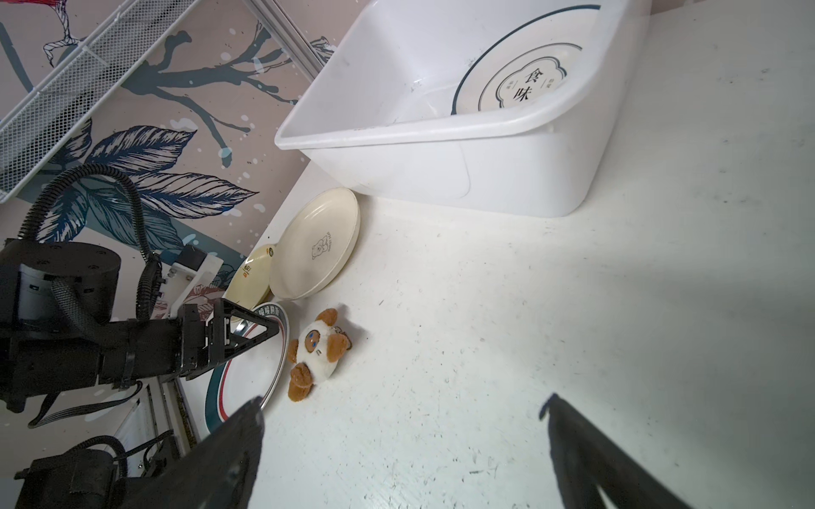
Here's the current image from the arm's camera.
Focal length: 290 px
Determine which of the white plastic bin at 383,136 and the brown-and-white panda toy is farther from the gripper's fingertips and name it.
the brown-and-white panda toy
Is the cream plate at 312,250 positioned to the left of the end effector?
yep
If the cream plate at 312,250 stays put, does the brown-and-white panda toy need a nudge closer to the camera or farther from the camera to meet it?
farther
From the cream plate at 312,250, which vertical direction in the image leads to the white plastic bin at 383,136? Say up or down.
up
